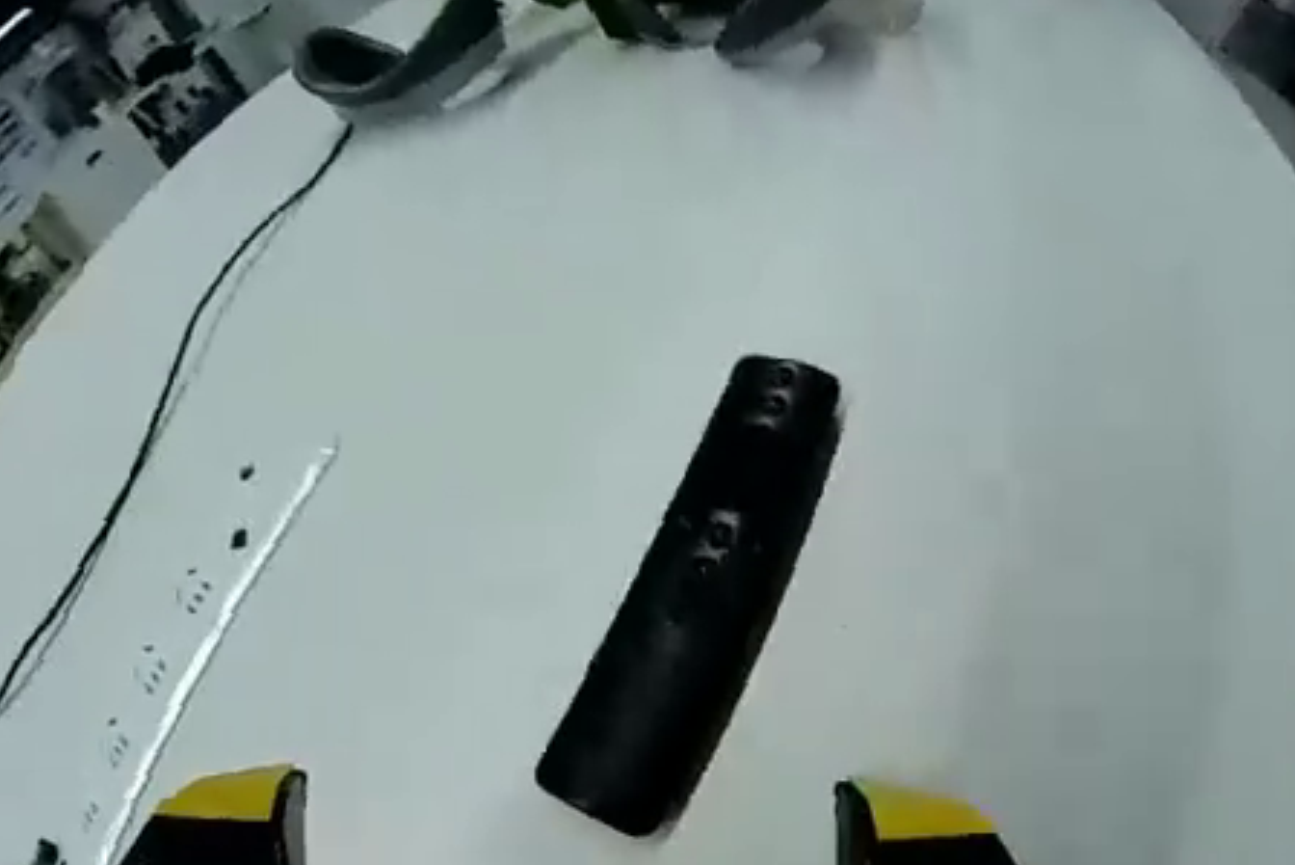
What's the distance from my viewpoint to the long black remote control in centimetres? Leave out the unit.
15.4

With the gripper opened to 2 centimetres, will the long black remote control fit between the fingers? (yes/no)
no

